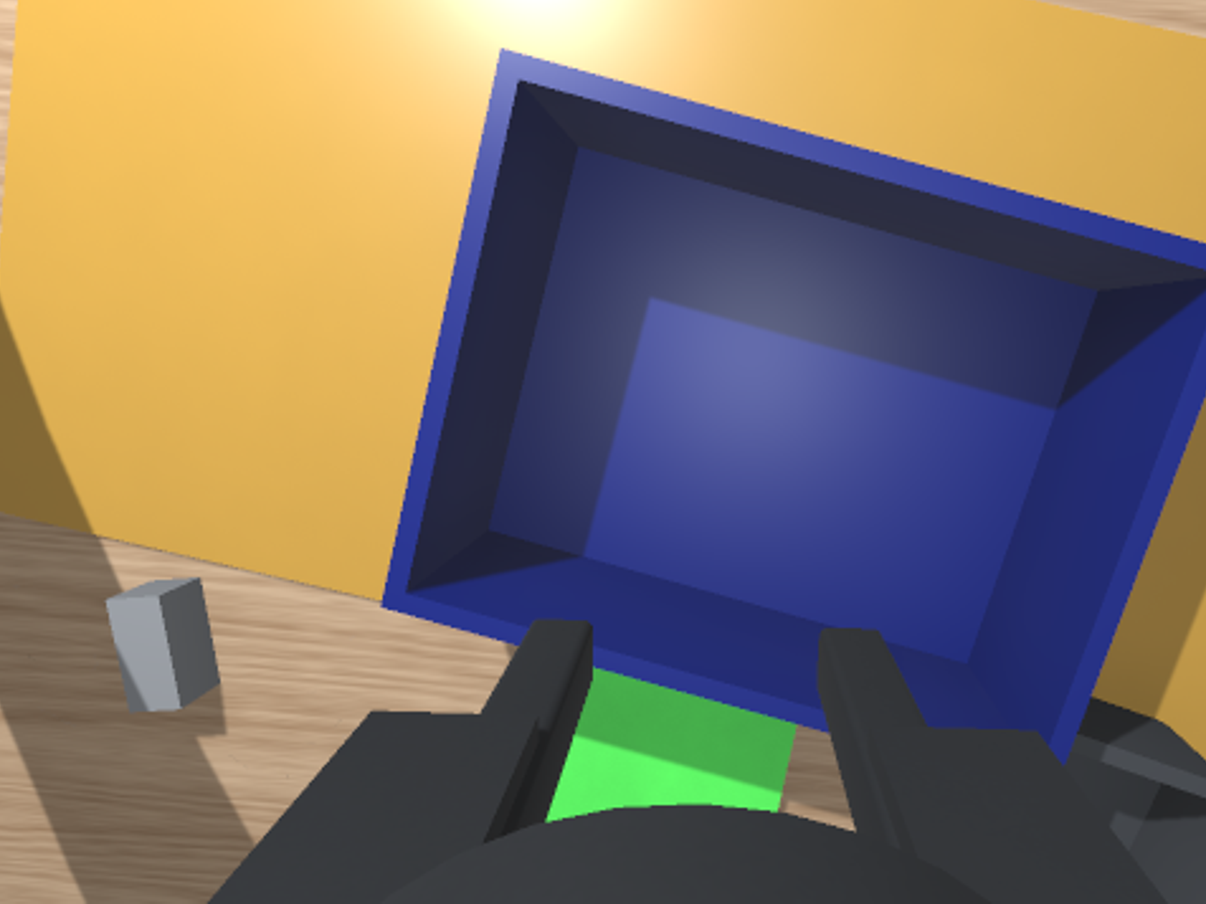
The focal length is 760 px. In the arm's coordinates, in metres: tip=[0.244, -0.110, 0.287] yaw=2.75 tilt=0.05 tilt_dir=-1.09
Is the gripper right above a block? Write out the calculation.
Block: at (163, 644)
Going straight down, the gripper lands at: (728, 463)
Gap right in the picture: about -0.247 m
Gap up in the picture: about -0.088 m
Picture right, in the arm's axes = (cos(yaw), sin(yaw)) = (cos(2.75), sin(2.75)) = (-0.924, 0.382)
Picture up, in the arm's axes = (-sin(yaw), cos(yaw)) = (-0.382, -0.924)
Move = gap right * picture right + gap up * picture up = -0.247 * (-0.924, 0.382) + (-0.088) * (-0.382, -0.924) = (0.262, -0.013) m
Target = tip + move = (0.244, -0.110) + (0.262, -0.013) = (0.506, -0.123) m
Distance to move = sqrt(0.262^2 + (-0.013)^2) = 0.262 m
Lined up (within 0.02 m)? 0.262 >= 0.02, so no
